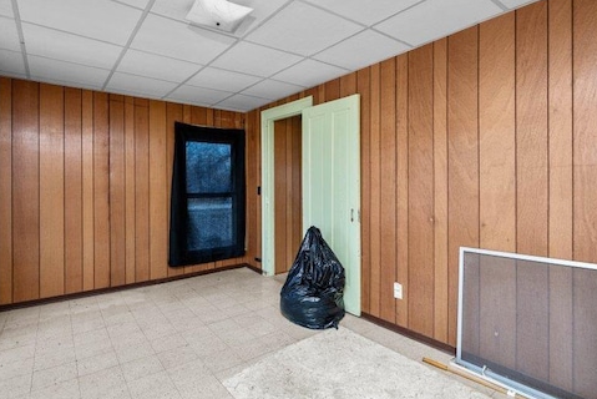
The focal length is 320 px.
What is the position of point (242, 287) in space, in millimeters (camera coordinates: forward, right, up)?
(4183, -740, -1116)

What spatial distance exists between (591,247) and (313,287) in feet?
6.73

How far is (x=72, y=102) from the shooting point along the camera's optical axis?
3.54 m

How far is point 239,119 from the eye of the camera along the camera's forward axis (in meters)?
4.90

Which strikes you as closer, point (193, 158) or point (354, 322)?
point (354, 322)

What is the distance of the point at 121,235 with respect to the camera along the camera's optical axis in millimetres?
3984

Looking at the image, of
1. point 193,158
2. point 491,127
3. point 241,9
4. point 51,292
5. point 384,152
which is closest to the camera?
point 241,9

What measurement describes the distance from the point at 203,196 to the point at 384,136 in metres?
2.74

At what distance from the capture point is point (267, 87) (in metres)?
3.68

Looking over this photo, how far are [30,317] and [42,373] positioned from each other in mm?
1253

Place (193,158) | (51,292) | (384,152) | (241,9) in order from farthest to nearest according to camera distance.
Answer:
1. (193,158)
2. (51,292)
3. (384,152)
4. (241,9)

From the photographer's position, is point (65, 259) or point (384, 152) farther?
point (65, 259)

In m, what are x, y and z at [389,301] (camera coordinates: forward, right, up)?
(3.06, 0.83, -0.92)

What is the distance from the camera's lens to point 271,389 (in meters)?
2.16

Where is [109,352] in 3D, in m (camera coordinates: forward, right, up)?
(2.59, -1.54, -1.22)

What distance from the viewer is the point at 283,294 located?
3.29m

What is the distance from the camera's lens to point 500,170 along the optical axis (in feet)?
7.52

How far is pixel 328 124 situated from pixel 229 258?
2676 millimetres

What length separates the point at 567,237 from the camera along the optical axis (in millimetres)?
2046

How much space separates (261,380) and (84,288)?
108 inches

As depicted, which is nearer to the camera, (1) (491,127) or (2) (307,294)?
(1) (491,127)

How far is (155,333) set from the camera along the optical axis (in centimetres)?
292

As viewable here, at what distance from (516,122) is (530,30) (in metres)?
0.60
